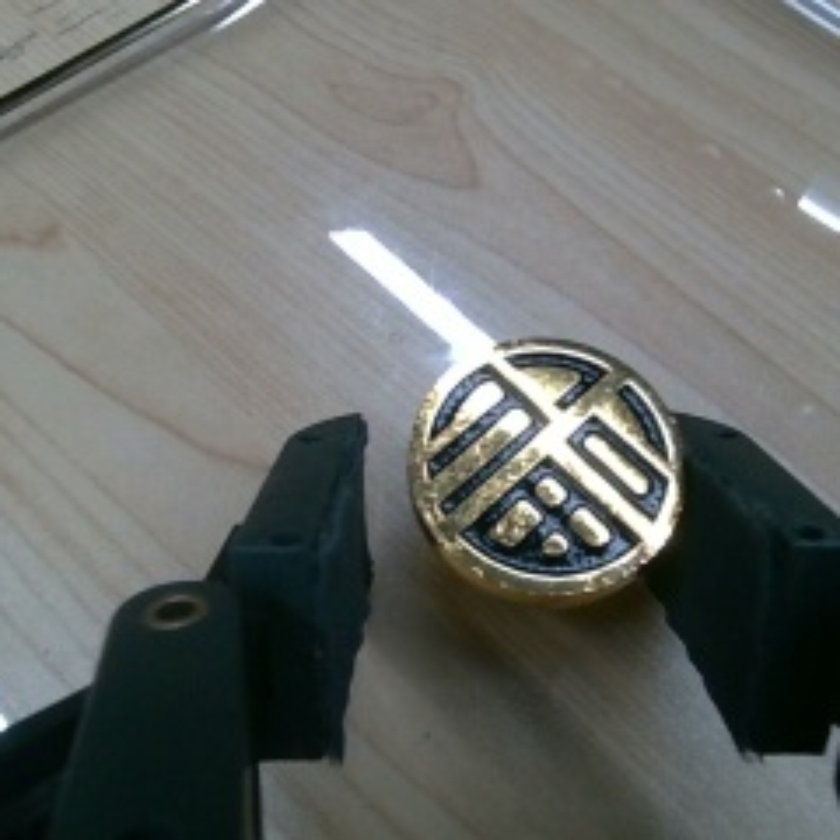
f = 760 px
To pick up the round gold token, how wide is it across? Around 0.029 metres.
depth of the round gold token Around 0.085 metres.
